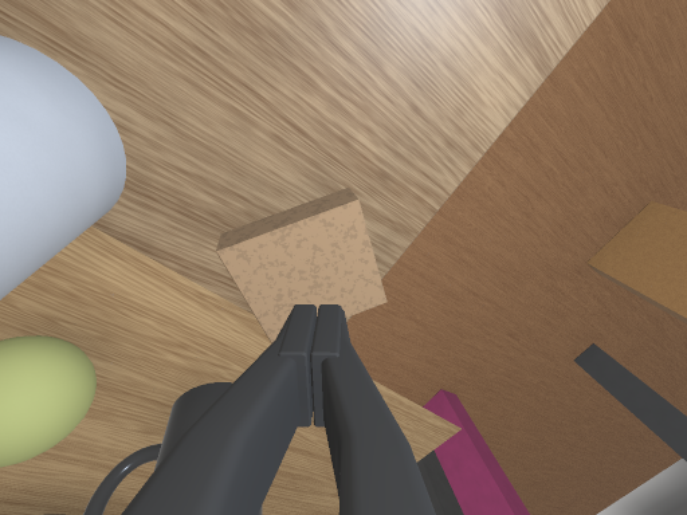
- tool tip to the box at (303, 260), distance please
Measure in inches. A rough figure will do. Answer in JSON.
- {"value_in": 3}
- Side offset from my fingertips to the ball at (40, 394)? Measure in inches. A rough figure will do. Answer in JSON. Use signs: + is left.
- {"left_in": 5}
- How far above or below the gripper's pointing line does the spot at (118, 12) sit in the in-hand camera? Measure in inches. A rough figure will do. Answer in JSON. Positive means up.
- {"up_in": 4}
